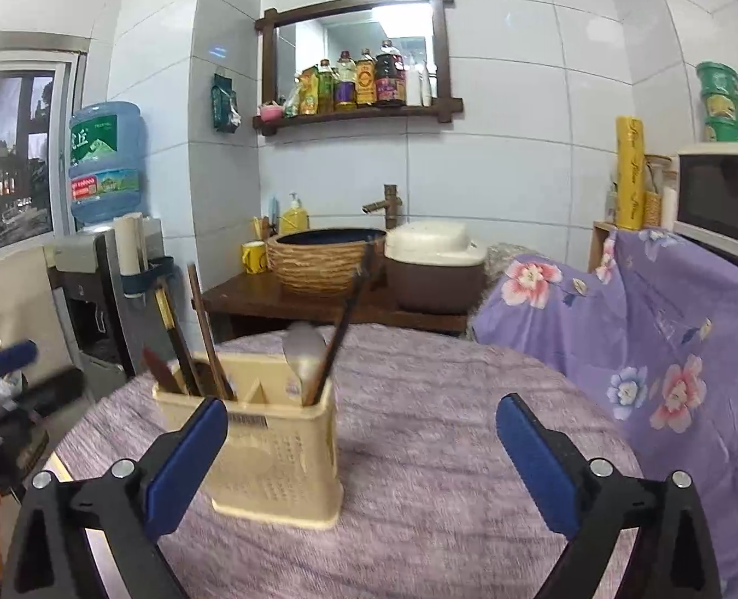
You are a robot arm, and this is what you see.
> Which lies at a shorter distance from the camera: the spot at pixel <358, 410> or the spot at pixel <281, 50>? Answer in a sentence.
I'd say the spot at pixel <358, 410>.
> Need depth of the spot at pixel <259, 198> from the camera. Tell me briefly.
Looks like 1.267 meters.
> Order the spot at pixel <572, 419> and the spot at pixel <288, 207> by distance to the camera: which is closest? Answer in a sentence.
The spot at pixel <572, 419> sits closer.
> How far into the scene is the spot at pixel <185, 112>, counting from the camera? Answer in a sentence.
The depth is 0.799 meters.
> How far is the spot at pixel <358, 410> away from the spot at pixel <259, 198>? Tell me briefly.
Estimated: 1.088 meters.
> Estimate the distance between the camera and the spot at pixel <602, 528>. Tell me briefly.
Maybe 0.044 meters.
